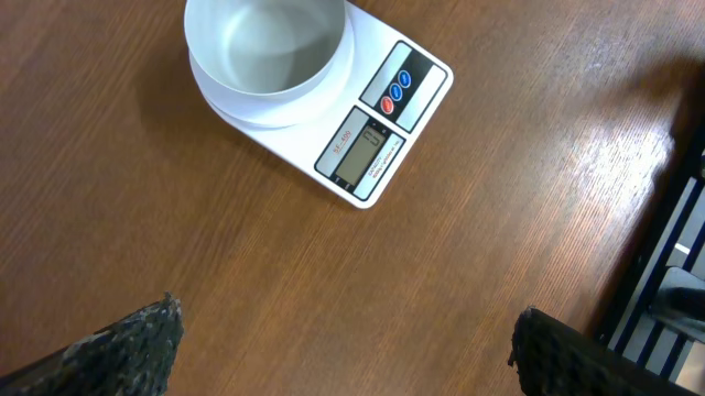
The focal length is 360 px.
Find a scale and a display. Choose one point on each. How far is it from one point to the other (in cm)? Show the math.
Scale: at (360, 117), depth: about 31.6 cm
Display: at (360, 154), depth: about 31.5 cm
Offset in the image plane: about 3.3 cm
Depth offset = 31.6 - 31.5 = 0.1 cm
Distance = sqrt(offset in the image plane^2 + depth offset^2) = sqrt(3.3^2 + 0.1^2) = 3.3 cm
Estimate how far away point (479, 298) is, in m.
0.318
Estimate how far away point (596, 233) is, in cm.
32.2
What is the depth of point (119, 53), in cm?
35.1
